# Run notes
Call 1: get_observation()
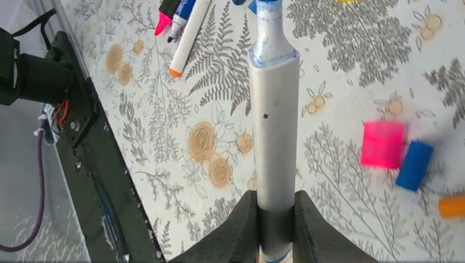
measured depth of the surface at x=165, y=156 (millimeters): 407
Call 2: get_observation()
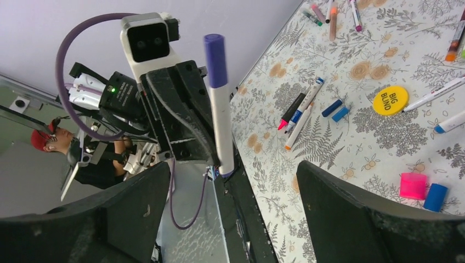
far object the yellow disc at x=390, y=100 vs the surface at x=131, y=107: yellow disc at x=390, y=100
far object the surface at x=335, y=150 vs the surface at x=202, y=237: surface at x=202, y=237
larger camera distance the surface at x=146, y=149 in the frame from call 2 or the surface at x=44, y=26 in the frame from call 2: surface at x=146, y=149 in the frame from call 2
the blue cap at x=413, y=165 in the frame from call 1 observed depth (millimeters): 214
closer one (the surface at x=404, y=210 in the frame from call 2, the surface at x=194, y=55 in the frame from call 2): surface at x=404, y=210 in the frame from call 2
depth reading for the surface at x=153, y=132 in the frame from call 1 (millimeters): 429
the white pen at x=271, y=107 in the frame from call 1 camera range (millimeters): 98
